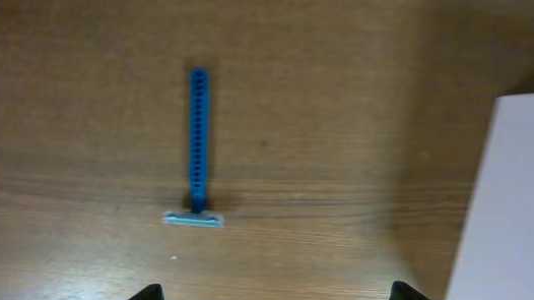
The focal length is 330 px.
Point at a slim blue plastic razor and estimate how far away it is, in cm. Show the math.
Pixel: (194, 218)
Edge pixels: (194, 68), (194, 225)
Size in the image = 225 - 68 = 157 px
Real size ≈ 11.6 cm
Distance = focal length × real size / size in the image = 330 × 11.6 / 157 = 24.4 cm
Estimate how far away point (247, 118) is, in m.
0.244
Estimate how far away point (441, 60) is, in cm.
23.3
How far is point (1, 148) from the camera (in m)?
0.251
